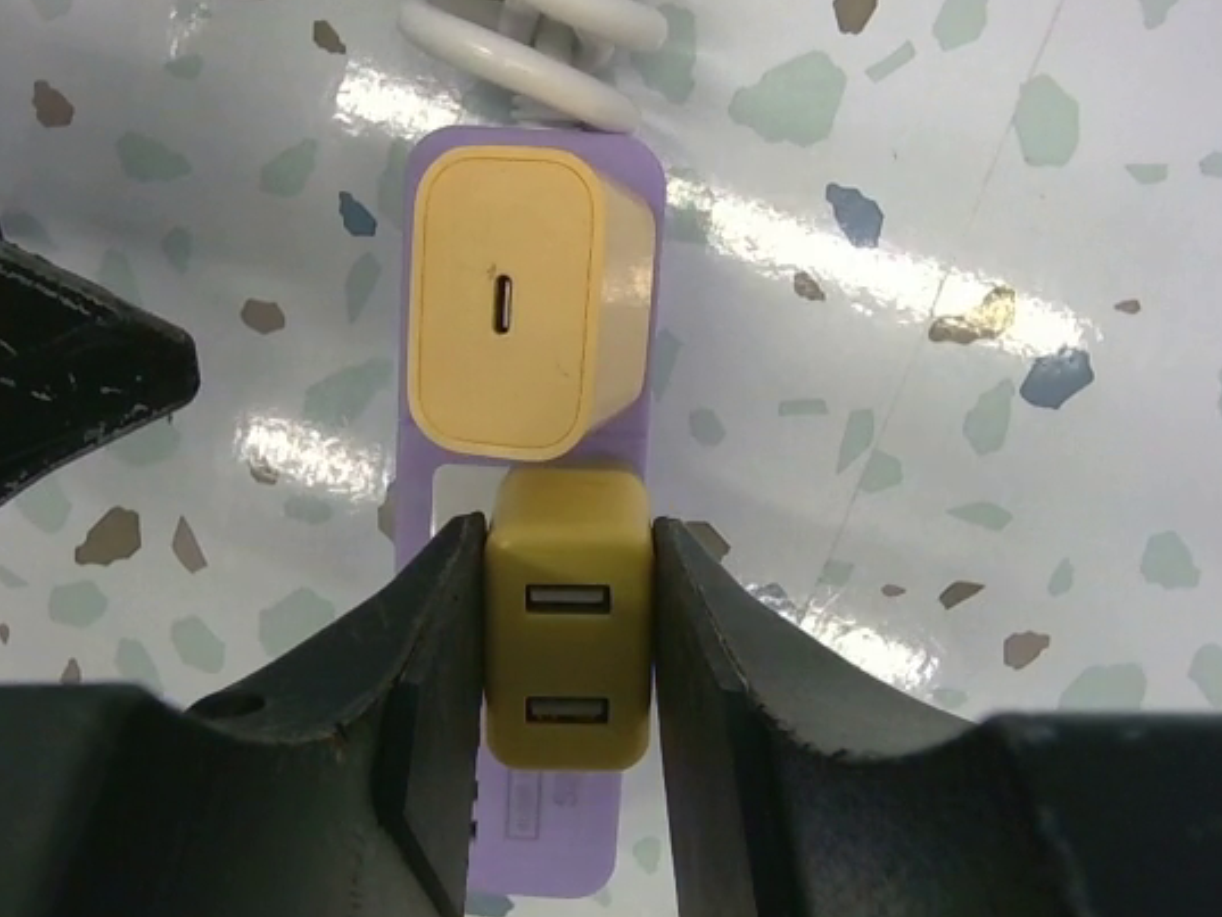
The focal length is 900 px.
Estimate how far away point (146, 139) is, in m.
0.199
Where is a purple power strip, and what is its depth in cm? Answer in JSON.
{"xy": [567, 856], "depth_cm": 18.1}
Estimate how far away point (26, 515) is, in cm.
21.7
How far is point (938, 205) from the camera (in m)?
0.190
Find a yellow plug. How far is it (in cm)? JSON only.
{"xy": [567, 554], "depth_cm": 12.9}
